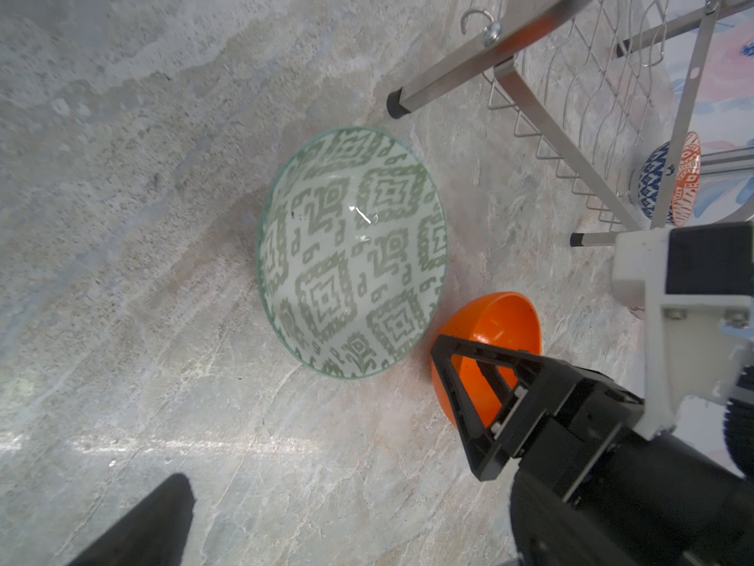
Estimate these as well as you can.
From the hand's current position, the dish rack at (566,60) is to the right.
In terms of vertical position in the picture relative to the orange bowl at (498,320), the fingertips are further down.
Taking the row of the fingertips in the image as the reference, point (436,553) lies below it.
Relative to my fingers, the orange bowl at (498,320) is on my right.
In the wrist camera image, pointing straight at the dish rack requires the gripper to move up.
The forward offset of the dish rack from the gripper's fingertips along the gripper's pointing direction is 355 millimeters.
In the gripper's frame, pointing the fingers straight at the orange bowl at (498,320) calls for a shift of 128 millimeters to the right and 51 millimeters down.
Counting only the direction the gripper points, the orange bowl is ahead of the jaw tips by 181 millimeters.
